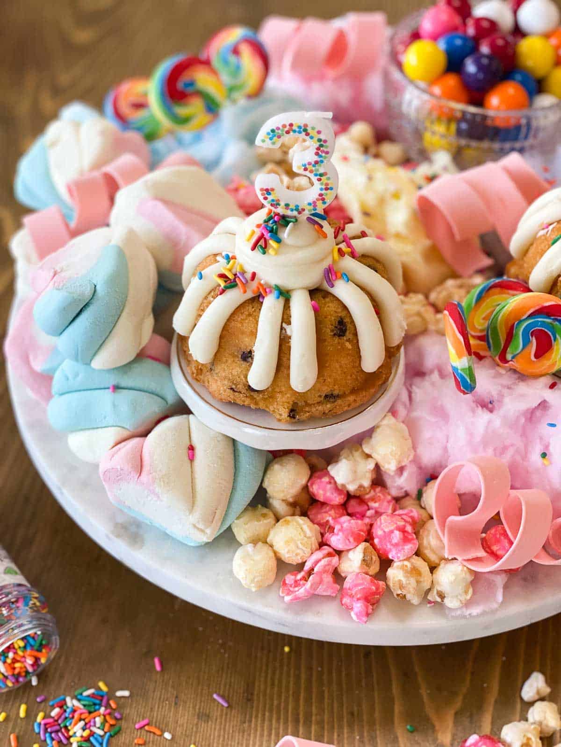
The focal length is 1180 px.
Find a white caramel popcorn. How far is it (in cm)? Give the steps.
Position in the image: (454, 290)
Endpoints: (430, 302), (485, 276)
Span in pixels = sqrt((485 - 430)^2 + (302 - 276)^2) = 61 px
Actual span ≈ 3.1 cm
Depth = focal length * actual span / span in pixels = 1180 * 3.1 / 61 = 60.0 cm
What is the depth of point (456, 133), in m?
0.701
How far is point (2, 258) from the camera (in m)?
0.754
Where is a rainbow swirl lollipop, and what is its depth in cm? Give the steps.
Position in the image: (486, 308)
Endpoints: (471, 347), (504, 277)
Span in pixels = sqrt((504 - 471)^2 + (347 - 277)^2) = 77 px
Actual span ≈ 3.7 cm
Depth = focal length * actual span / span in pixels = 1180 * 3.7 / 77 = 56.7 cm
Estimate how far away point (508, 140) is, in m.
0.693
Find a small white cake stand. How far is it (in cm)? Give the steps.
Position in the image: (275, 430)
Endpoints: (183, 399), (380, 419)
Span in pixels = sqrt((380 - 183)^2 + (419 - 399)^2) = 198 px
Actual span ≈ 8.9 cm
Depth = focal length * actual span / span in pixels = 1180 * 8.9 / 198 = 53.0 cm
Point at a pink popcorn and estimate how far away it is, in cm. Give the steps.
Position in the image: (312, 577)
Endpoints: (284, 599), (338, 558)
Span in pixels = sqrt((338 - 284)^2 + (599 - 558)^2) = 68 px
Actual span ≈ 3.0 cm
Depth = focal length * actual span / span in pixels = 1180 * 3.0 / 68 = 52.1 cm
